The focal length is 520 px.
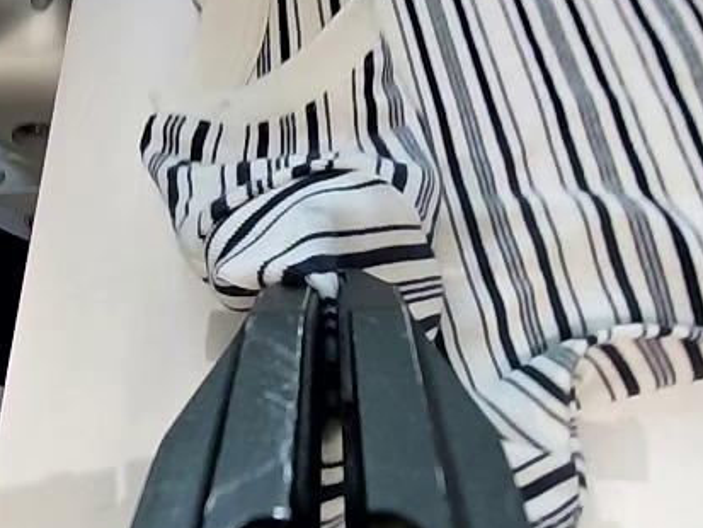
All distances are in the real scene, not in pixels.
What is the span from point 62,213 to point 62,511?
0.312 feet

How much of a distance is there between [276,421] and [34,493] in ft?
0.445

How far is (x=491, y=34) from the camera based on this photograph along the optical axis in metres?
0.160

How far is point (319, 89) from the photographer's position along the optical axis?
0.499 ft

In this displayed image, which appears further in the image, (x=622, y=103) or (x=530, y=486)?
(x=622, y=103)

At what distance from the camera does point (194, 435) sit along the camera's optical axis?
0.202ft

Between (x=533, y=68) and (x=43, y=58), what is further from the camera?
(x=43, y=58)

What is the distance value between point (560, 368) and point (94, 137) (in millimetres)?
171

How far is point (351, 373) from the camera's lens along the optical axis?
0.069m

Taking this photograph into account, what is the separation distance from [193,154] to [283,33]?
0.169 ft

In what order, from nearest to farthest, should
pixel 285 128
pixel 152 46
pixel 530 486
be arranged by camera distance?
1. pixel 530 486
2. pixel 285 128
3. pixel 152 46

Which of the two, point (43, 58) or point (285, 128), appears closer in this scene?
point (285, 128)

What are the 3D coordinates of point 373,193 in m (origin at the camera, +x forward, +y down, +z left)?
(0.126, -0.017, -0.005)

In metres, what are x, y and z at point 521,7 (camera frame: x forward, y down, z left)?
(0.162, -0.081, -0.053)

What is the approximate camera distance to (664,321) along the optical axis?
0.133 m

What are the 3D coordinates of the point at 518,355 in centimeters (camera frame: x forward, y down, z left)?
(13.1, 2.3, -4.1)

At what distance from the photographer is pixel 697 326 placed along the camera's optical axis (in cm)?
13.3

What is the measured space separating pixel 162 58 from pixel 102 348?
107 mm

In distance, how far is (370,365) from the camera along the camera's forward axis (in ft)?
0.223

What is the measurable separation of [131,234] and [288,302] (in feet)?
0.359

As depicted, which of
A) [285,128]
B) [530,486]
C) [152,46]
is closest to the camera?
[530,486]

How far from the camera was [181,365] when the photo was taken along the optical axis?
0.504 ft

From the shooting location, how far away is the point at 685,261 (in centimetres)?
13.7
